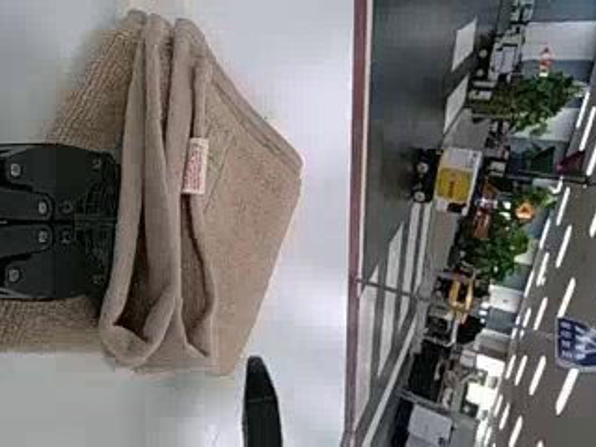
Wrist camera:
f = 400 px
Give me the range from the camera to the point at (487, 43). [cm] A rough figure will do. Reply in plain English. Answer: Relative to the camera, the point at (487, 43) sits at a depth of 892cm.
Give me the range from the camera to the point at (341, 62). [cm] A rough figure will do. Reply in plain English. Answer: Relative to the camera, the point at (341, 62) sits at a depth of 46cm.
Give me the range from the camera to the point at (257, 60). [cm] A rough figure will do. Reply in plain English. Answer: Relative to the camera, the point at (257, 60) sits at a depth of 32cm.
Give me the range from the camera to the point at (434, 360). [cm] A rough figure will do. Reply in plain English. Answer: Relative to the camera, the point at (434, 360) sits at a depth of 891cm.
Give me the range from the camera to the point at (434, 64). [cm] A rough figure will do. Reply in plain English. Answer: Relative to the camera, the point at (434, 64) sits at a depth of 494cm.
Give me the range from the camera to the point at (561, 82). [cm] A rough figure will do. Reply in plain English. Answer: Relative to the camera, the point at (561, 82) sits at a depth of 815cm.
